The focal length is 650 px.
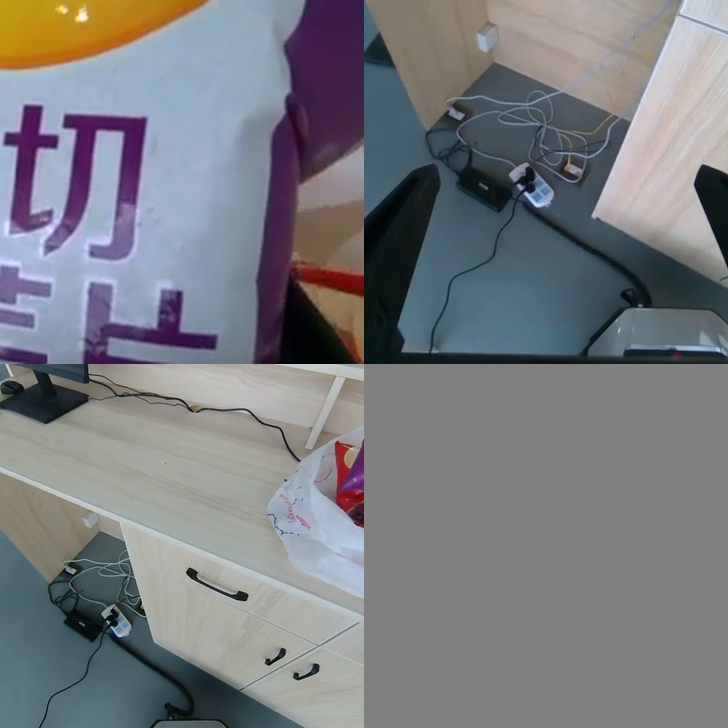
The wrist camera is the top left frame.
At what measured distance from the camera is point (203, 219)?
0.230 feet

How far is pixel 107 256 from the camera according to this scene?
0.068m

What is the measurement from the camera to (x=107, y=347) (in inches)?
2.74

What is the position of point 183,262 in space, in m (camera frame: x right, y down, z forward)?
(0.000, 0.009, 0.070)

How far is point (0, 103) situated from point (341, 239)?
0.899 feet

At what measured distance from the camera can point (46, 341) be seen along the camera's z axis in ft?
0.227

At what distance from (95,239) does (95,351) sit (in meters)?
0.013

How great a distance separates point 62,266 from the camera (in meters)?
0.068

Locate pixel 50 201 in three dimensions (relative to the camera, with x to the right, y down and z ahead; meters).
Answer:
(-0.014, 0.002, 0.068)

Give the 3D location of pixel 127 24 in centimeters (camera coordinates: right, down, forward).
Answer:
(-0.6, -1.7, 6.9)

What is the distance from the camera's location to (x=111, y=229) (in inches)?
2.68

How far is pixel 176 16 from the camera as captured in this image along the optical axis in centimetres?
7.0

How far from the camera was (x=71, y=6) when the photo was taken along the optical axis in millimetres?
70

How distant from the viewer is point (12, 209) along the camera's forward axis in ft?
0.225
